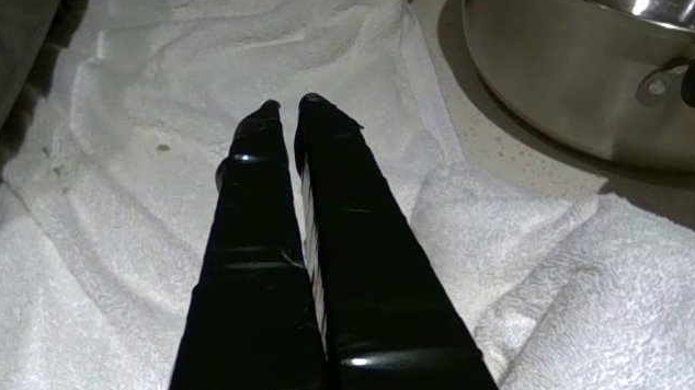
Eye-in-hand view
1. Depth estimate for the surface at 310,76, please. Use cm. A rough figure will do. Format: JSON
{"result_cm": 49}
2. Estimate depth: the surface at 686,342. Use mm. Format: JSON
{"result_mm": 289}
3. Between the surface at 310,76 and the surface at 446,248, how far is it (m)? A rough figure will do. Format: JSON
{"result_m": 0.19}
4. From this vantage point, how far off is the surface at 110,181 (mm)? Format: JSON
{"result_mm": 394}
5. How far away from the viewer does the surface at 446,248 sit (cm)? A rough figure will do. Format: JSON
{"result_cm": 36}
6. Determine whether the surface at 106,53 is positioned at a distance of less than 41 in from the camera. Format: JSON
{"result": true}
